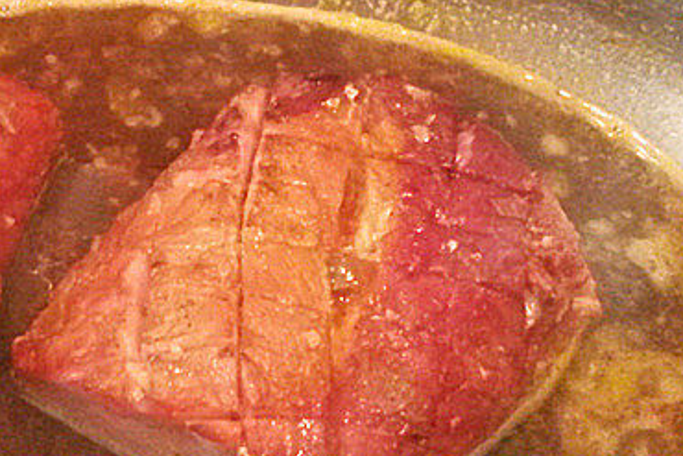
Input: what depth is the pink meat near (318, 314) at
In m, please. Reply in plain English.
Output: The camera sees the pink meat near (318, 314) at a depth of 0.402 meters.
